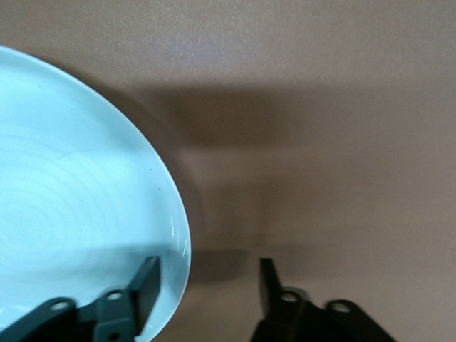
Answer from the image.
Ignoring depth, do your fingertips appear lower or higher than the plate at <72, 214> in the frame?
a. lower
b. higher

a

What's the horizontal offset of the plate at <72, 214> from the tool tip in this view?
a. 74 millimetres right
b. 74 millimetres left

b

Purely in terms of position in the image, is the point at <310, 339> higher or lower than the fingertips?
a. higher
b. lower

b

